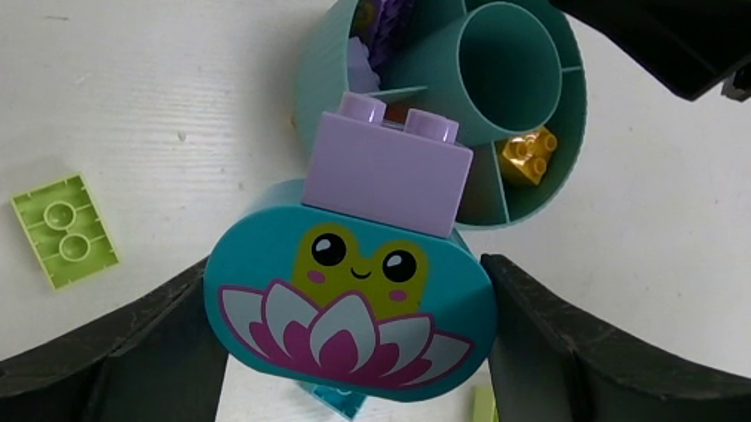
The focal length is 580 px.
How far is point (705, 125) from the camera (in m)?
0.524
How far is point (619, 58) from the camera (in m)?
0.477
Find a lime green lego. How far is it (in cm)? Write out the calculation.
Pixel: (58, 216)
Edges: (45, 185), (85, 275)
Span in the image = √((85 − 45)² + (275 − 185)²) = 98 px
Real span ≈ 4.5 cm
Depth = focal length × real span ÷ span in the image = 580 × 4.5 ÷ 98 = 26.6 cm
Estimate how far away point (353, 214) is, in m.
0.117
